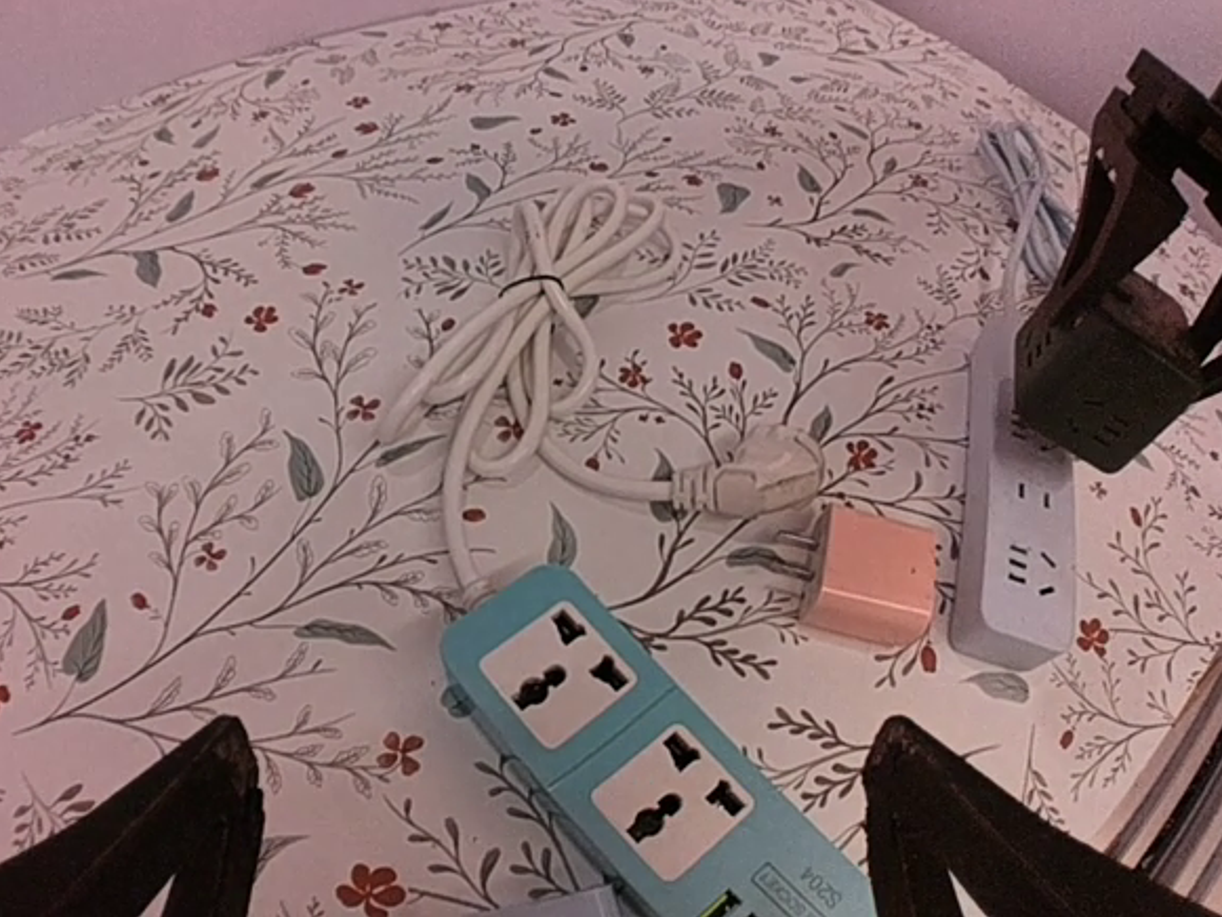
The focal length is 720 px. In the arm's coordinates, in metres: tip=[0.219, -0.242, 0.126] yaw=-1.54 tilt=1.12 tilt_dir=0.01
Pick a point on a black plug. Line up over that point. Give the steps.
Black plug: pixel (1096, 383)
Spot straight below the gripper: (536, 837)
Offset right in the picture: about 0.188 m
Offset up in the picture: about 0.116 m
Picture right, in the arm's axes = (cos(yaw), sin(yaw)) = (cos(-1.54), sin(-1.54)) = (0.031, -1.000)
Picture up, in the arm's axes = (-sin(yaw), cos(yaw)) = (1.000, 0.031)
Move = offset right * picture right + offset up * picture up = 0.188 * (0.031, -1.000) + 0.116 * (1.000, 0.031) = (0.122, -0.184) m
Target = tip + move = (0.219, -0.242) + (0.122, -0.184) = (0.341, -0.426) m
Distance to move = sqrt(0.122^2 + (-0.184)^2) = 0.221 m
Lined up before the move (within 0.02 m)? 0.221 >= 0.02, so no
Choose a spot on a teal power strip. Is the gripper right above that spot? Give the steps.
Teal power strip: pixel (629, 741)
Spot straight below the gripper: (536, 837)
Offset right in the picture: about 0.025 m
Offset up in the picture: about 0.025 m
Picture right, in the arm's axes = (cos(yaw), sin(yaw)) = (cos(-1.54), sin(-1.54)) = (0.031, -1.000)
Picture up, in the arm's axes = (-sin(yaw), cos(yaw)) = (1.000, 0.031)
Move = offset right * picture right + offset up * picture up = 0.025 * (0.031, -1.000) + 0.025 * (1.000, 0.031) = (0.026, -0.024) m
Target = tip + move = (0.219, -0.242) + (0.026, -0.024) = (0.245, -0.266) m
Distance to move = sqrt(0.026^2 + (-0.024)^2) = 0.035 m
Lined up (within 0.02 m)? 0.035 >= 0.02, so no
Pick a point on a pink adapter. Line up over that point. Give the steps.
Pink adapter: pixel (878, 575)
Spot straight below the gripper: (536, 837)
Offset right in the picture: about 0.111 m
Offset up in the picture: about 0.078 m
Picture right, in the arm's axes = (cos(yaw), sin(yaw)) = (cos(-1.54), sin(-1.54)) = (0.031, -1.000)
Picture up, in the arm's axes = (-sin(yaw), cos(yaw)) = (1.000, 0.031)
Move = offset right * picture right + offset up * picture up = 0.111 * (0.031, -1.000) + 0.078 * (1.000, 0.031) = (0.081, -0.109) m
Target = tip + move = (0.219, -0.242) + (0.081, -0.109) = (0.300, -0.351) m
Distance to move = sqrt(0.081^2 + (-0.109)^2) = 0.136 m
Lined up before the move (within 0.02 m)? 0.136 >= 0.02, so no
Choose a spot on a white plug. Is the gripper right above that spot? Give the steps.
White plug: pixel (766, 474)
Spot straight below the gripper: (536, 837)
Offset right in the picture: about 0.076 m
Offset up in the picture: about 0.116 m
Picture right, in the arm's axes = (cos(yaw), sin(yaw)) = (cos(-1.54), sin(-1.54)) = (0.031, -1.000)
Picture up, in the arm's axes = (-sin(yaw), cos(yaw)) = (1.000, 0.031)
Move = offset right * picture right + offset up * picture up = 0.076 * (0.031, -1.000) + 0.116 * (1.000, 0.031) = (0.118, -0.072) m
Target = tip + move = (0.219, -0.242) + (0.118, -0.072) = (0.337, -0.314) m
Distance to move = sqrt(0.118^2 + (-0.072)^2) = 0.138 m
Lined up (within 0.02 m)? 0.138 >= 0.02, so no
